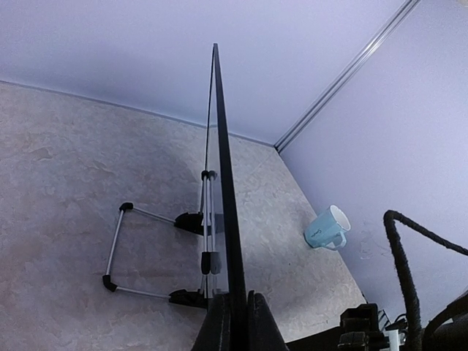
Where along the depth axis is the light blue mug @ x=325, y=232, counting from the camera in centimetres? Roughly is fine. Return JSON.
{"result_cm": 63}
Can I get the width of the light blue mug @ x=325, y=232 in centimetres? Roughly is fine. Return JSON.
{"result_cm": 12}
